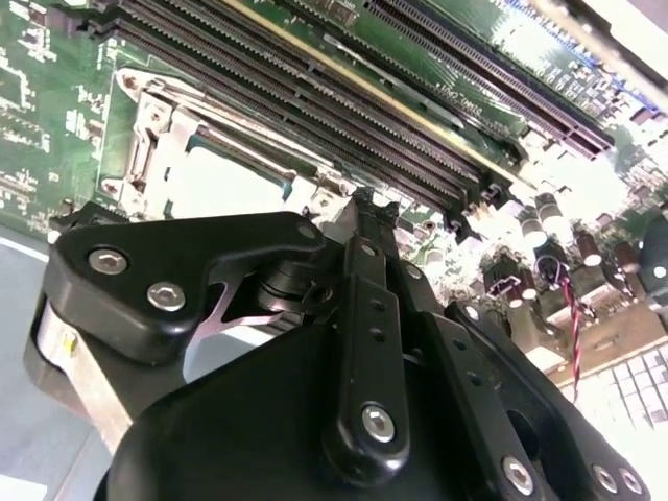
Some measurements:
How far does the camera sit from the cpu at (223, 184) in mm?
It's roughly 163 millimeters from the lens.
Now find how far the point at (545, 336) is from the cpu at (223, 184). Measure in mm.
The distance is about 152 millimeters.
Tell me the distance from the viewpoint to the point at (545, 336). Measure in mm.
181 millimeters.
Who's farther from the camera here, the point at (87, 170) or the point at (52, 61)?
The point at (87, 170), by depth.
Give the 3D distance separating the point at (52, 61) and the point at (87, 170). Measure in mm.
approx 47 millimeters
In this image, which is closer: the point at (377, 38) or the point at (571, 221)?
Going with the point at (377, 38).
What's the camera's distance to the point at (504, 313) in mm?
Its depth is about 205 millimeters.
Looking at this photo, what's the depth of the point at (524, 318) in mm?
The camera is 192 millimeters from the point at (524, 318).
